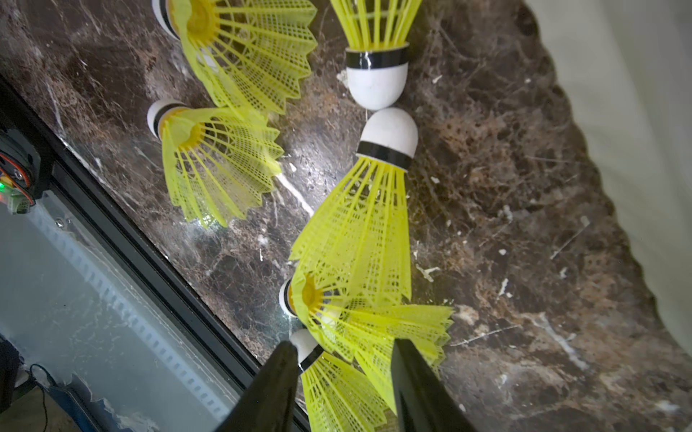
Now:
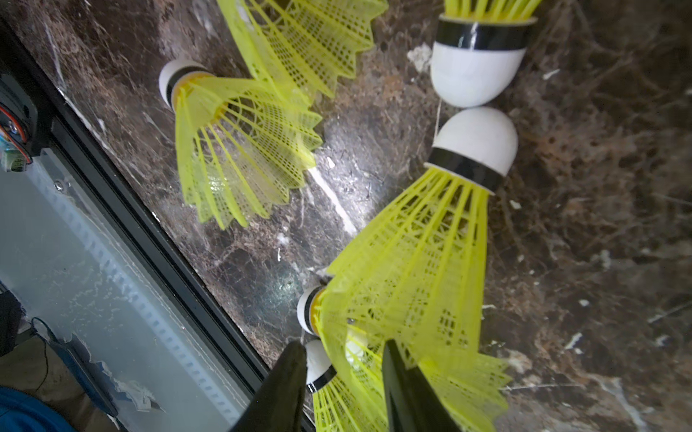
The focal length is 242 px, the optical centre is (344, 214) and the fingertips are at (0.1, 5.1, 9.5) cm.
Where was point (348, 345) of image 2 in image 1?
[323, 319]
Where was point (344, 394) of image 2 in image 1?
[328, 369]
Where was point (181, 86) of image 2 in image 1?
[165, 119]
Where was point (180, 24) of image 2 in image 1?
[161, 72]
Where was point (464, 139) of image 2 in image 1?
[375, 131]
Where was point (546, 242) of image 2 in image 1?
[463, 206]
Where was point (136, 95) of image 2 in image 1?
[128, 133]
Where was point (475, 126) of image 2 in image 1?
[381, 121]
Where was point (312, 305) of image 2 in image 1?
[290, 289]
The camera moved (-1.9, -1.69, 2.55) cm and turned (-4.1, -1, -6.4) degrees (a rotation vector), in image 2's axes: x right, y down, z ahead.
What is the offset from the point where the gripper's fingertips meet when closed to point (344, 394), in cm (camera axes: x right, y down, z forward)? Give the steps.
In image 1: (328, 369)
Lens distortion: small
Without the rotation = (328, 369) rotated by (4.1, 1, 6.4) degrees = (317, 343)
Shift in y = 343 - 394 = -51 px
Pixels from centre = 343 - 214 = 129 px
Depth = (focal length · move down - pixels from centre · move ahead) / shift = (242 · (-1.69) - 129 · 2.55) / (-51) = (-408.98 - 328.95) / (-51) = -737.93 / (-51) = 14.5 cm
Right of the camera ≈ 0.0 cm
Down from the camera ≈ 10.0 cm
From the fingertips = (right, down, depth) - fingertips = (0.0, 10.0, 14.5) - (0.1, 5.1, 9.5) = (-0.1, 4.9, 5.0) cm
Between the fingers? no
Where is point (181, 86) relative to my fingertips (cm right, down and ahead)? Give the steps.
In image 1: (165, 119)
Lens distortion: small
Without the rotation = (165, 119) rotated by (4.1, 1, 6.4) degrees = (178, 80)
Shift in y = 80 - 86 = -6 px, too small to triangulate
Depth ≈ 10.8 cm
Right of the camera ≈ -7.3 cm
Down from the camera ≈ -5.4 cm
From the fingertips = (right, down, depth) - fingertips = (-7.3, -5.4, 10.8) - (0.1, 5.1, 9.5) = (-7.4, -10.5, 1.3) cm
Between the fingers? no
